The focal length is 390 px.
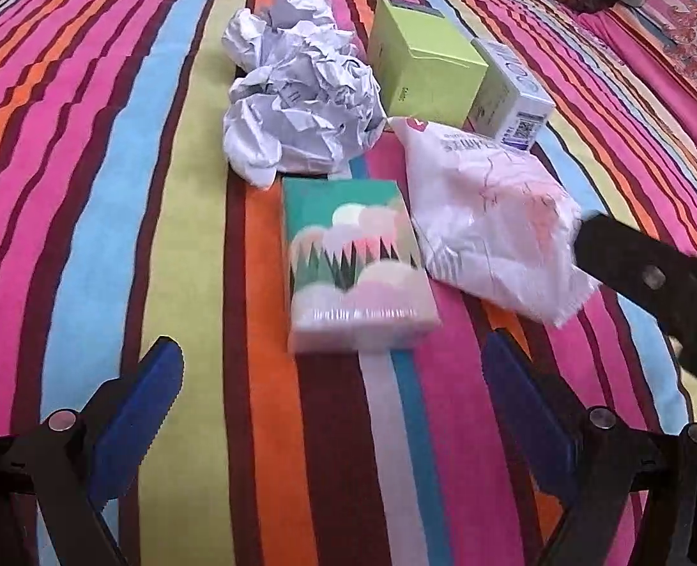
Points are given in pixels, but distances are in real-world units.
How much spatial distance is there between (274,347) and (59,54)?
0.910 feet

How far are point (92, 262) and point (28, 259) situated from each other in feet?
0.108

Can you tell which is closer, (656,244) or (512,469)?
(656,244)

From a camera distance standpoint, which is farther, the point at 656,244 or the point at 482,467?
the point at 482,467

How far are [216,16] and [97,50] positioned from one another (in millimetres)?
105

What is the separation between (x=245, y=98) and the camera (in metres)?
0.148

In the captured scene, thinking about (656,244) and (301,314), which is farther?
(301,314)

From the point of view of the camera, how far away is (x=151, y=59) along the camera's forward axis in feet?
0.689

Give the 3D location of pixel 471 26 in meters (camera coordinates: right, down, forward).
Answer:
(0.143, -0.282, 0.356)

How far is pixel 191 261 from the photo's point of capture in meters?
0.144

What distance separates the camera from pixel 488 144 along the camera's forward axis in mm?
166

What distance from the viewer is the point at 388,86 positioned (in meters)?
0.200

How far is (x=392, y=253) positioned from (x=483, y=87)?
0.147 meters

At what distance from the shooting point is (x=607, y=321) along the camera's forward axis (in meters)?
0.173

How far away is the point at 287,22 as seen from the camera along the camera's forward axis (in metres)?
0.185

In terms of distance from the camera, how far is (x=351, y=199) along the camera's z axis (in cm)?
15.0

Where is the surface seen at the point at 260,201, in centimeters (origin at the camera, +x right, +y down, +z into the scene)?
(-3.9, -3.5, 16.6)

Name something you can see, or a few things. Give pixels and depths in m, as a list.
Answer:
- striped bedspread (13, 203): 0.134 m
- small white-and-blue box (515, 99): 0.186 m
- green-and-pink tissue pack (353, 260): 0.133 m
- lime-green box (421, 61): 0.174 m
- white plastic wrapper (490, 216): 0.151 m
